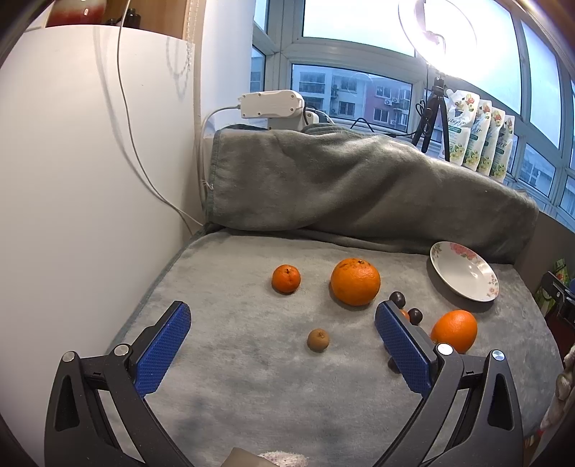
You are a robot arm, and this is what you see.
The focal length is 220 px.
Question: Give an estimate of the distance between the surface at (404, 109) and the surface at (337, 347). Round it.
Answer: 122 cm

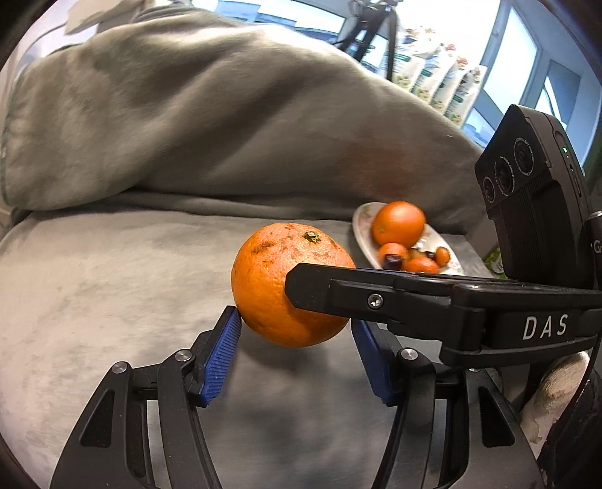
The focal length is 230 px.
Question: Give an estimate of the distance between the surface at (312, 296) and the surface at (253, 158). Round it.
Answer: 18 cm

